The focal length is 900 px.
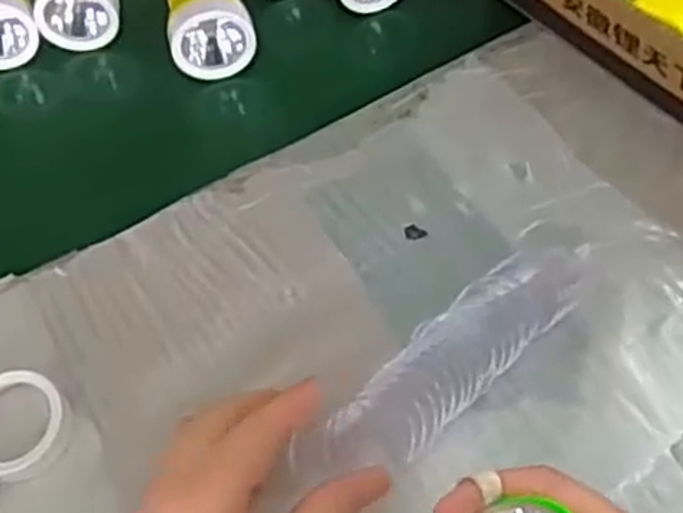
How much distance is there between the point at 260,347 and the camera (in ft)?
1.505

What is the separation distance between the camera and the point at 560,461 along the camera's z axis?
419 millimetres

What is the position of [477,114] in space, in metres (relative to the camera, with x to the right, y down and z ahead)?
(0.079, -0.083, 0.522)

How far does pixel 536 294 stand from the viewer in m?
0.464

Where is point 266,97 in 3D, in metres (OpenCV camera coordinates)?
(-0.050, -0.105, 0.595)

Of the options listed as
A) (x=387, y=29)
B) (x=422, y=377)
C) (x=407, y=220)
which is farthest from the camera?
(x=387, y=29)

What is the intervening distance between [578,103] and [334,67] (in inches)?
6.67

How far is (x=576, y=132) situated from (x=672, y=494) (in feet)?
0.689

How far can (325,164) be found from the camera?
51.2 centimetres

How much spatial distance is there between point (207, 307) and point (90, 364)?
0.065 m

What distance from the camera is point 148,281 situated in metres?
0.479

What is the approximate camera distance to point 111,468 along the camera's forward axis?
43.6cm

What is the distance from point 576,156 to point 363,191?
0.407 feet

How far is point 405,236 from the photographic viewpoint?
488 millimetres

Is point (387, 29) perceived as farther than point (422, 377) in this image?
Yes

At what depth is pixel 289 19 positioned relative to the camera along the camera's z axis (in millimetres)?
613

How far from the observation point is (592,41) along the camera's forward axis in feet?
1.699

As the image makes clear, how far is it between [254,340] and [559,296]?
15.8 cm

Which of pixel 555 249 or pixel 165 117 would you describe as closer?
pixel 555 249

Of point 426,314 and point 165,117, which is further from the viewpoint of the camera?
point 165,117

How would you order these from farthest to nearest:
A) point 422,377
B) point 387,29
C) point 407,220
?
1. point 387,29
2. point 407,220
3. point 422,377

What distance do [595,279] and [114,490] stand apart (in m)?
0.262

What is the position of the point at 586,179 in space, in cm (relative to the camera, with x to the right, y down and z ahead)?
(13.7, -4.3, 49.7)
